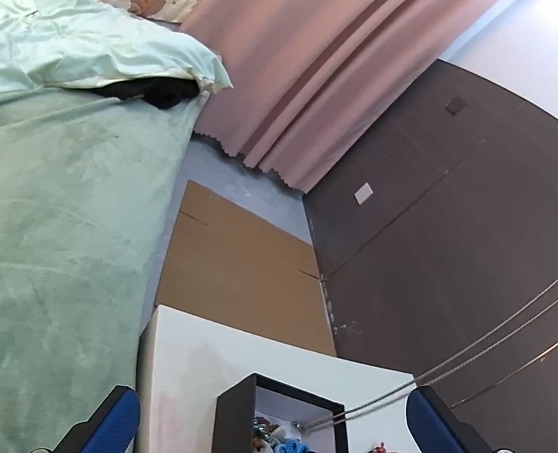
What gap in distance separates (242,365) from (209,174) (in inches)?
49.67

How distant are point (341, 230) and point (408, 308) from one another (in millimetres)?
570

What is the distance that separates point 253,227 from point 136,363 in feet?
3.706

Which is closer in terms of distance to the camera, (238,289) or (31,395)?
(31,395)

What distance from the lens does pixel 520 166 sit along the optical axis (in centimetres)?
83.1

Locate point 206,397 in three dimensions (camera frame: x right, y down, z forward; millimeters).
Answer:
(-62, 143, 241)

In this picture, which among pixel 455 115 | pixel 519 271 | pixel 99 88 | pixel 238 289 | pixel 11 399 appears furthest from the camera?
pixel 455 115

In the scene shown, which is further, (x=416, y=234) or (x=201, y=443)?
(x=416, y=234)

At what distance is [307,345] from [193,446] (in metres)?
0.904

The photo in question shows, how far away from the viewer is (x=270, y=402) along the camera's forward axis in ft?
0.801

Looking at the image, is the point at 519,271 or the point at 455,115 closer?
the point at 519,271

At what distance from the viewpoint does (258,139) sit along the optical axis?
1.606 metres

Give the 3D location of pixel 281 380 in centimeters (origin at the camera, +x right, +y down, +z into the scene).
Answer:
(0.4, 16.1, 31.1)

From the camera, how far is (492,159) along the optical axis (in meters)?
0.941

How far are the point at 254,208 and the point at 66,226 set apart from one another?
1.226 metres

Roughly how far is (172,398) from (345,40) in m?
1.531

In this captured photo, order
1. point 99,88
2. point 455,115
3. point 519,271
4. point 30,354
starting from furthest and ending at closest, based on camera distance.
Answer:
point 455,115
point 519,271
point 99,88
point 30,354

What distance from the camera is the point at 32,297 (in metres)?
0.199

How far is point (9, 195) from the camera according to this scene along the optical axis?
0.798 feet

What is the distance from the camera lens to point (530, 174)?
785mm

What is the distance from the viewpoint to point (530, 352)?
0.569 m

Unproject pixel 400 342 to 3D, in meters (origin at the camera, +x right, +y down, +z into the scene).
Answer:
(0.387, 0.349, 0.918)

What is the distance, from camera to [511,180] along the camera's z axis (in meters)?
0.845
